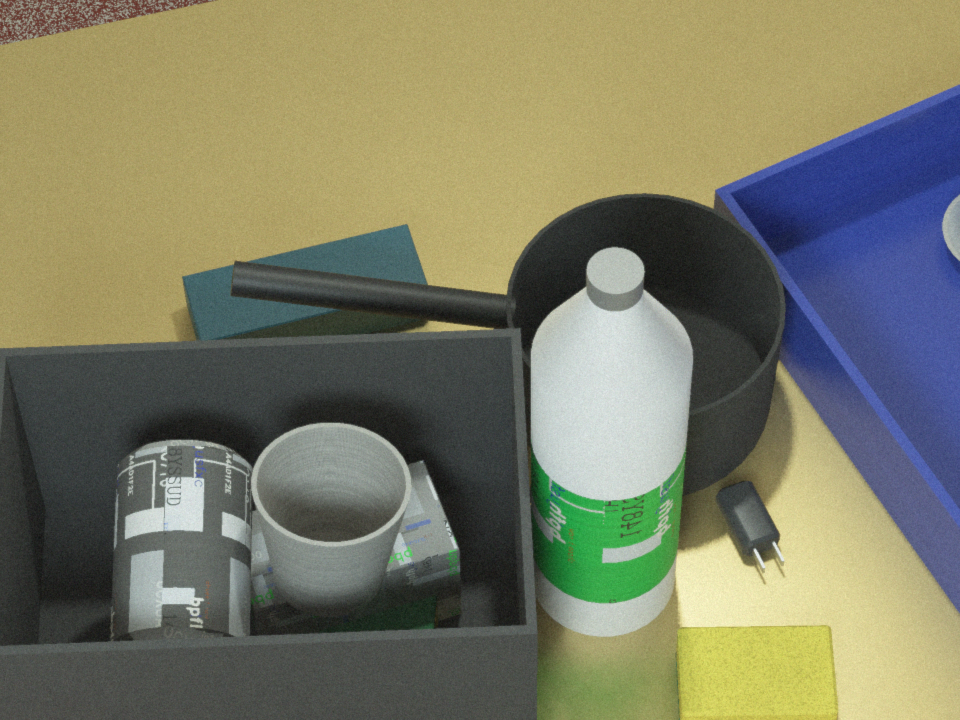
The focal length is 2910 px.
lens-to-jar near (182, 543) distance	1.6 m.
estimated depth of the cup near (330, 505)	1.7 m.
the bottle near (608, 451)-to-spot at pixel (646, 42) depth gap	0.4 m.
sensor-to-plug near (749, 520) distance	1.8 m.
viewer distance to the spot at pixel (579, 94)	2.0 m.
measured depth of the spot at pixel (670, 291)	1.9 m.
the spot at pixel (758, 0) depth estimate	2.0 m.
